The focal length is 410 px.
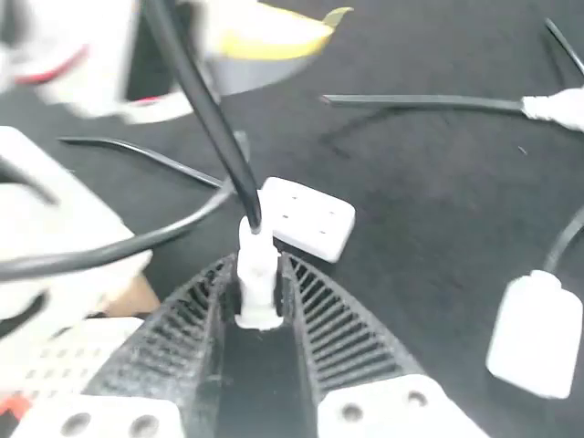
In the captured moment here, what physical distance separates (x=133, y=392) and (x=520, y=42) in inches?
11.92

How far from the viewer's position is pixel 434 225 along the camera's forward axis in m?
0.233

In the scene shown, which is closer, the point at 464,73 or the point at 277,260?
the point at 277,260

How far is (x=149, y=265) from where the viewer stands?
9.31 inches

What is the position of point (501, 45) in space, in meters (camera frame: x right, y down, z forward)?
(0.140, -0.110, 0.272)

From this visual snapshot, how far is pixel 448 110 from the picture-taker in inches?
10.16

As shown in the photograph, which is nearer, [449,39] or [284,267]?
[284,267]

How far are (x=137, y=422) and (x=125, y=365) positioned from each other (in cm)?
1.7

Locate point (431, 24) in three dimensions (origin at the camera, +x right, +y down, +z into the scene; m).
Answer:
(0.098, -0.128, 0.282)

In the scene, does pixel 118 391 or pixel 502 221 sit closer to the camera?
pixel 118 391

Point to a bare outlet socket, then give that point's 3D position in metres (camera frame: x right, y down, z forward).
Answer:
(307,218), at (0.011, 0.003, 0.221)

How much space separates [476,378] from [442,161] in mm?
120

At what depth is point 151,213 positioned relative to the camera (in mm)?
248

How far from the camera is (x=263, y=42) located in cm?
13.8

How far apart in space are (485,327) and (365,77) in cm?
16.6

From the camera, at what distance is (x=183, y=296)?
107 mm

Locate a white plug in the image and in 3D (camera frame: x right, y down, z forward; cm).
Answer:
[256, 294], at (-0.9, 2.5, 12.9)

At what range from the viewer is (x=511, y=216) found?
23.2 centimetres

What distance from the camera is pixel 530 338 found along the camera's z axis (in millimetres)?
192
